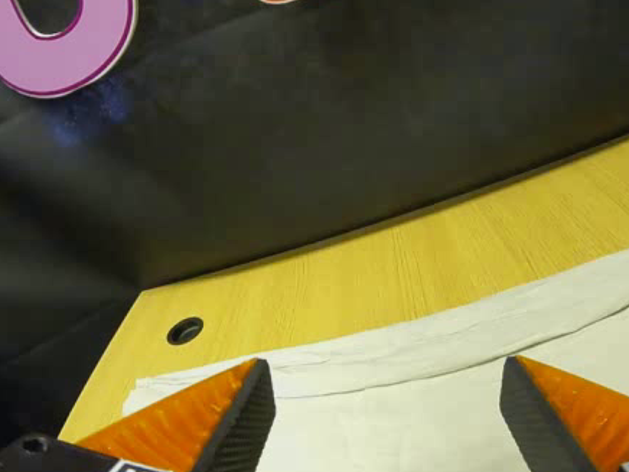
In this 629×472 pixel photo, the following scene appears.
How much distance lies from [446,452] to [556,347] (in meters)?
0.12

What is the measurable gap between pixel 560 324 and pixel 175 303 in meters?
0.47

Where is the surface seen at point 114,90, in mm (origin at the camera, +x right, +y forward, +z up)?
(-231, 461, 173)

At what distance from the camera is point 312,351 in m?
0.42

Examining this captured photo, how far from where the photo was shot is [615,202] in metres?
0.41

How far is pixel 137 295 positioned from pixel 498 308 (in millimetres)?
508

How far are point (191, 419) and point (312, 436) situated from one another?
24.4cm

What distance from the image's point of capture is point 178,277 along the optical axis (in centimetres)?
63.3

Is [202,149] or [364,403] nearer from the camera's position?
[364,403]

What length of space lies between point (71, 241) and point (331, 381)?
0.43 m

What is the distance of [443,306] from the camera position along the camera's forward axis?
40.4cm

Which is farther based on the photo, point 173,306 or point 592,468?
point 173,306

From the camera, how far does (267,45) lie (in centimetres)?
43.6

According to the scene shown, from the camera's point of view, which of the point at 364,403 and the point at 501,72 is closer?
the point at 364,403

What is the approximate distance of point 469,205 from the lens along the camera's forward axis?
52.8cm

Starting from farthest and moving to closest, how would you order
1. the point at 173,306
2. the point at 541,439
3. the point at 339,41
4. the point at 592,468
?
1. the point at 173,306
2. the point at 339,41
3. the point at 541,439
4. the point at 592,468

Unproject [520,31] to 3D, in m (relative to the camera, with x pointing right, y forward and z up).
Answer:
(0.220, 0.418, 0.250)

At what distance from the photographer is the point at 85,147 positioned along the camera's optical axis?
50.5 centimetres

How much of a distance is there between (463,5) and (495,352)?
387mm

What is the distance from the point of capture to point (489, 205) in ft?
1.68

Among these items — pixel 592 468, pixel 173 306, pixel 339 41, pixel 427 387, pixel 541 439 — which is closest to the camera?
pixel 592 468

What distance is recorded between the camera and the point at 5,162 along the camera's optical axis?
1.651 feet

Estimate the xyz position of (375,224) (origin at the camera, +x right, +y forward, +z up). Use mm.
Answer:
(77, 578, 16)
